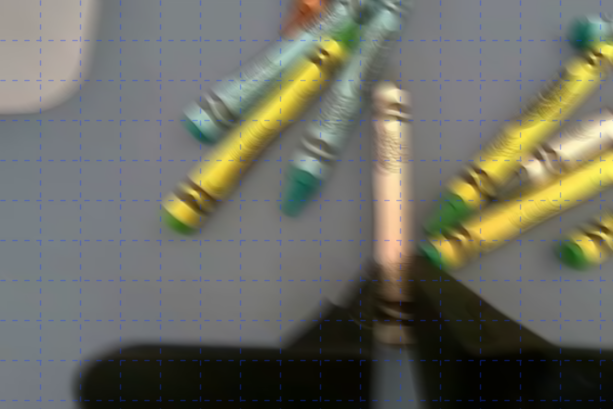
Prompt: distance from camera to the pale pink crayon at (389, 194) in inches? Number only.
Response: 3.9

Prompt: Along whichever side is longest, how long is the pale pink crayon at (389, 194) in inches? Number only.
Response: 2.8

